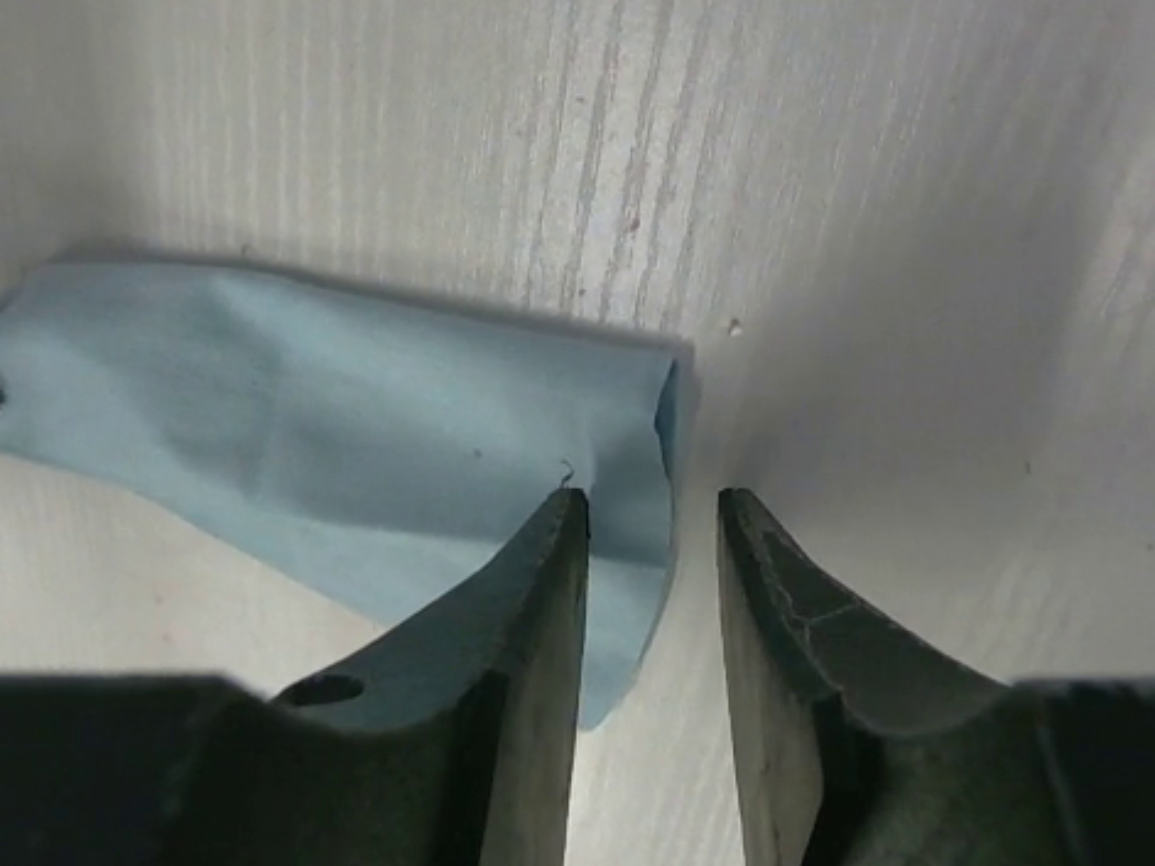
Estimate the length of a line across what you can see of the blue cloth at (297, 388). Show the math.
True size: about 12.3 cm
Opposite edges: (38, 270), (669, 558)
Size in the image = sqrt((669 - 38)^2 + (558 - 270)^2) = 694 px
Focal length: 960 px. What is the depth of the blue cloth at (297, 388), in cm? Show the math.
Depth = focal length * true size / size in the image = 960 * 12.3 / 694 = 17.0 cm
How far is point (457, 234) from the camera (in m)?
0.150
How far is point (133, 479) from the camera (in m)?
0.175
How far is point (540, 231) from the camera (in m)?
0.145
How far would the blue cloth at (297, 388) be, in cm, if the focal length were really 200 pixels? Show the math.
Depth = focal length * true size / size in the image = 200 * 12.3 / 694 = 3.5 cm
